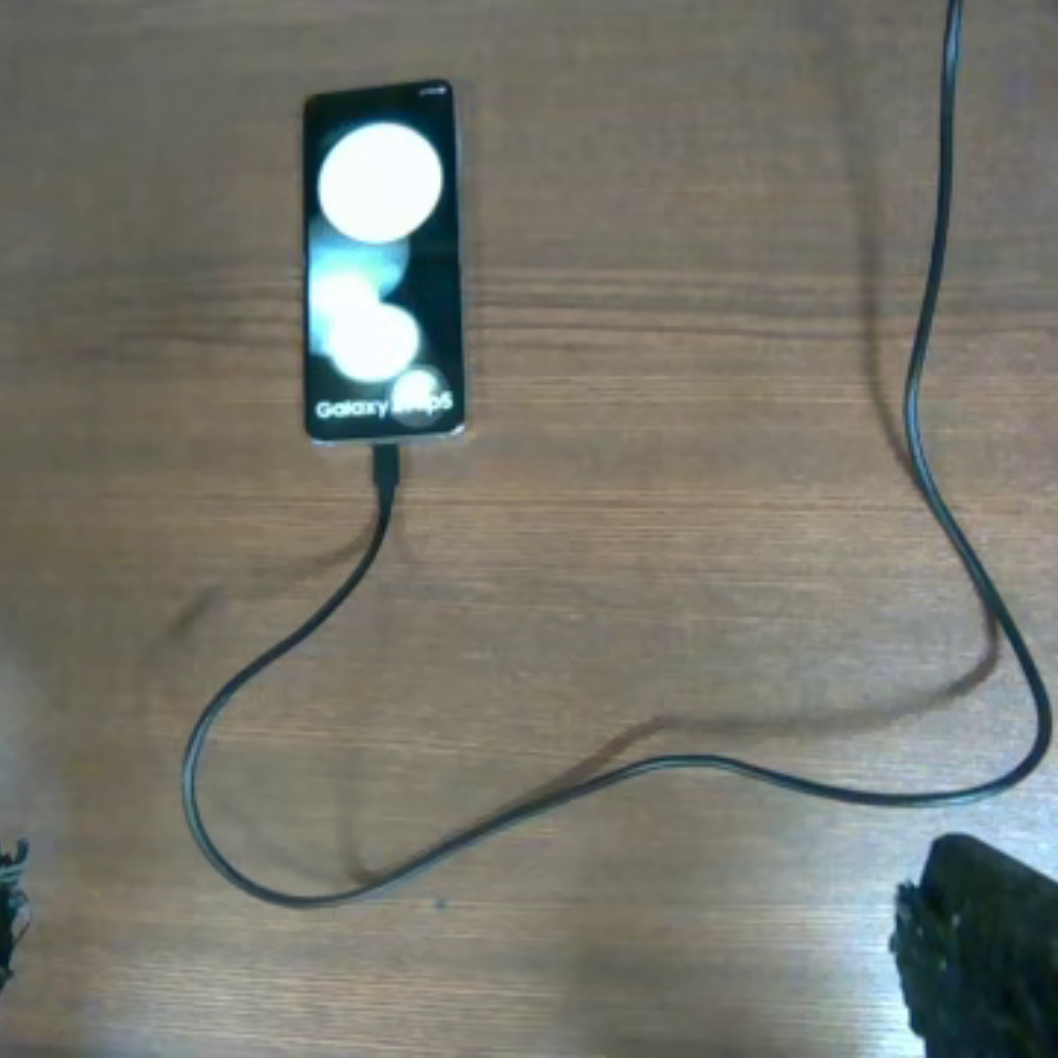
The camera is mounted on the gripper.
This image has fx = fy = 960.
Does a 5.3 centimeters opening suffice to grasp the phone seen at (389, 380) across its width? No.
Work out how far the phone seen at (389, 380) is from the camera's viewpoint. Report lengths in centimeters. That's 41.5 centimeters.
